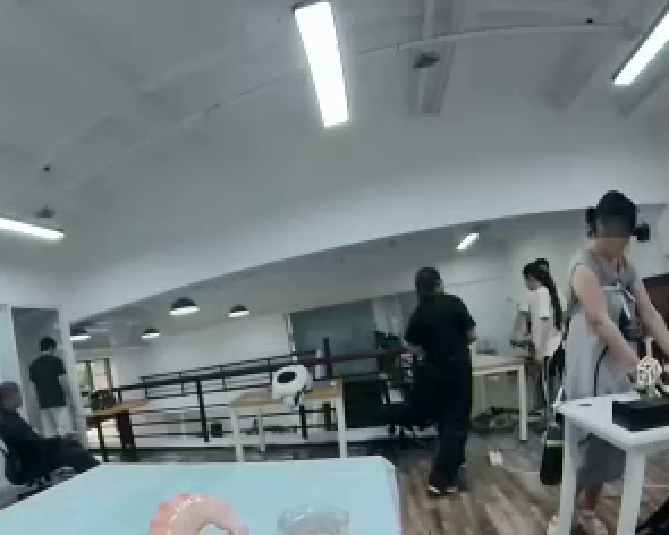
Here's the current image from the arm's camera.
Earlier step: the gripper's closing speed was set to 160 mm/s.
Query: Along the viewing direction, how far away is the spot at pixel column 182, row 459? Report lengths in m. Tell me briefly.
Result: Somewhere near 3.1m.
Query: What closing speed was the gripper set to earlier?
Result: 160 mm/s
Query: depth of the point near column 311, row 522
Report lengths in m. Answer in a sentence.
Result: I'd estimate 0.6m.
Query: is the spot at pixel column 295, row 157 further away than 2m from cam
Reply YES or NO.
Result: YES
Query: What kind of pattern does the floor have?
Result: The floor has a wood-grain plank pattern in brown and grey tones.
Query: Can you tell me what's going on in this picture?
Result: Several people are standing, sitting or working around tables in a bright indoor room with a wooden floor, black railings and a light-blue tabletop in the foreground.
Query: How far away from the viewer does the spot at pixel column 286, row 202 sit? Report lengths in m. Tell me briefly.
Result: About 3.9m.
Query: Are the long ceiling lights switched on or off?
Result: The long ceiling lights are switched on.
